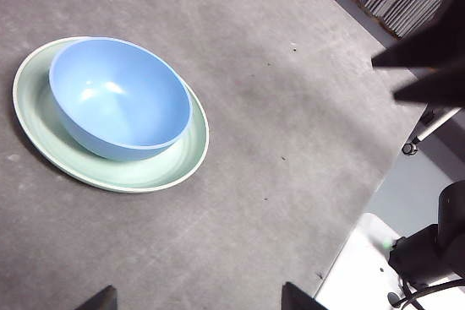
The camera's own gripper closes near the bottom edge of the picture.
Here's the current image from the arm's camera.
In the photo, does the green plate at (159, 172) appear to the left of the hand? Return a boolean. true
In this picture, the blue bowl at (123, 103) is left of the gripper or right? left
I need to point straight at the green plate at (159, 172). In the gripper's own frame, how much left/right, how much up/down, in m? left by 0.045 m, down by 0.041 m
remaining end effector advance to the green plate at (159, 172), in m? 0.287 m
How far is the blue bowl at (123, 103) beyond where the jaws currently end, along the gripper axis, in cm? 34.1 cm
